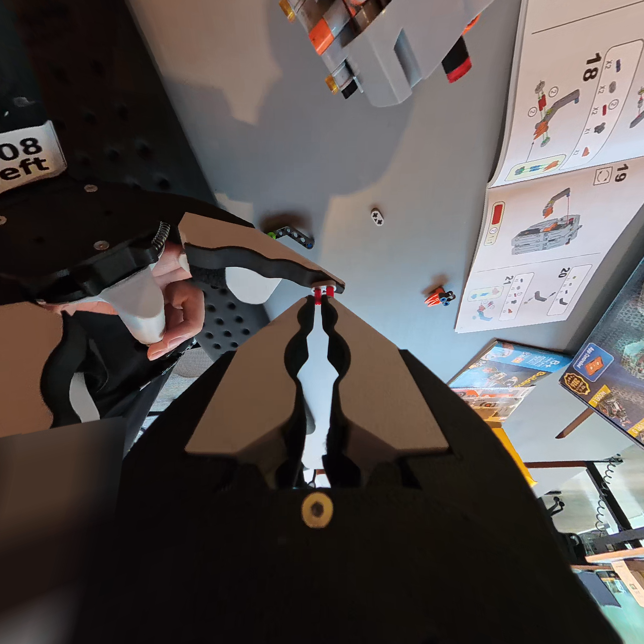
Which of the grey table at (348, 167) and the surface at (555, 337) is the camera farther from? Use a full sentence.

Depth comparison of the grey table at (348, 167) and the surface at (555, 337): the farther is the surface at (555, 337).

Please tell me the depth of the surface at (129, 587) as seen from the camera. No need to be exact. Use a full sentence.

The surface at (129, 587) is at a depth of 41 millimeters.

So how far away from us is the surface at (591, 169) in this picture? No need to be exact. Use a full sentence.

The camera is separated from the surface at (591, 169) by 209 millimeters.

Which object has the greater depth, the surface at (90, 197) or the surface at (350, 381)? Use a full sentence.

Ranking the surface at (90, 197) and the surface at (350, 381) by depth, the farther comes out as the surface at (90, 197).

does the surface at (616, 544) sit further than 900 millimeters away from the lens

yes

